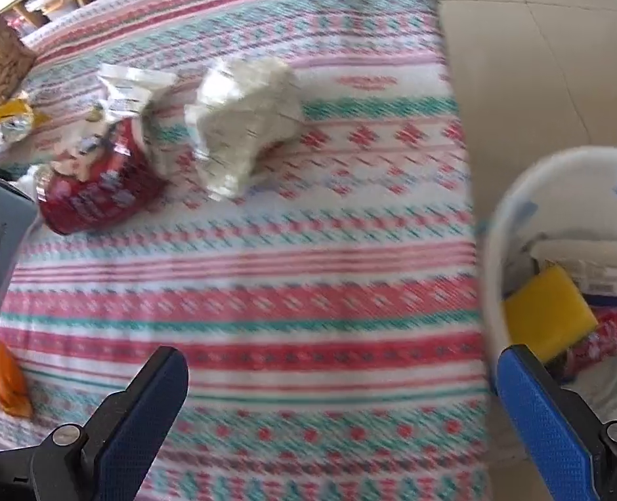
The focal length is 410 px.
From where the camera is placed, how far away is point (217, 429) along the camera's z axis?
18.0cm

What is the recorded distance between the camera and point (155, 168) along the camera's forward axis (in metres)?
0.22

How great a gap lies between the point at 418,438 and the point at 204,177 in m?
0.17

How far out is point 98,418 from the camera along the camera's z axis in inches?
2.99

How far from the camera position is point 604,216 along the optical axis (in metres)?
0.24

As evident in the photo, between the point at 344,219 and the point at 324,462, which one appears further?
the point at 344,219

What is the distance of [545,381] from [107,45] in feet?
1.44

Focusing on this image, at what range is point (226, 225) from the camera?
0.732 ft

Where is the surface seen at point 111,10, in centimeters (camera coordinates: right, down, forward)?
(-23.3, -27.1, 36.6)

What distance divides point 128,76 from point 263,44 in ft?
0.36

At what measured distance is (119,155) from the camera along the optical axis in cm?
21.0

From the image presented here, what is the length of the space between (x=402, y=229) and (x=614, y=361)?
0.27 meters

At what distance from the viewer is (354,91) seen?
244mm

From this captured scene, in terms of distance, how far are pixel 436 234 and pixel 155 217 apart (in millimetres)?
166

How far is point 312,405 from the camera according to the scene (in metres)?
0.18

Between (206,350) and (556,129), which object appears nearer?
(206,350)

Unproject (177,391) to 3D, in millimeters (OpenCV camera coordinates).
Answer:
(-37, 40, 105)

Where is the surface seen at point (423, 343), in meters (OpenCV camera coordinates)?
(0.054, 0.045, 0.182)

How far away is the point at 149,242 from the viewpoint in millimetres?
231

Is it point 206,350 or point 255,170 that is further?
point 255,170

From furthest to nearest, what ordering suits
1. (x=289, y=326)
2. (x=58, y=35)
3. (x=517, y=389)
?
(x=58, y=35)
(x=289, y=326)
(x=517, y=389)

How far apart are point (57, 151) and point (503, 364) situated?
35.2cm

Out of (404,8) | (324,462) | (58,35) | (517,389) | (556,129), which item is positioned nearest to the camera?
(517,389)
